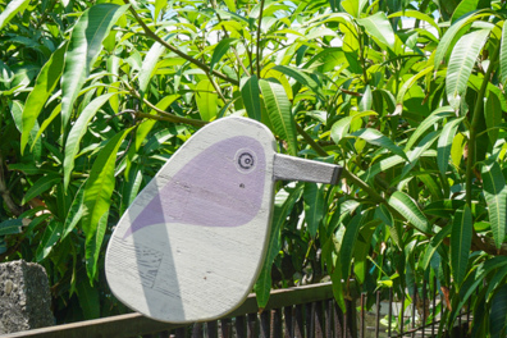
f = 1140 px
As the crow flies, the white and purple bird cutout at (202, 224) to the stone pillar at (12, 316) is 1.03 meters.
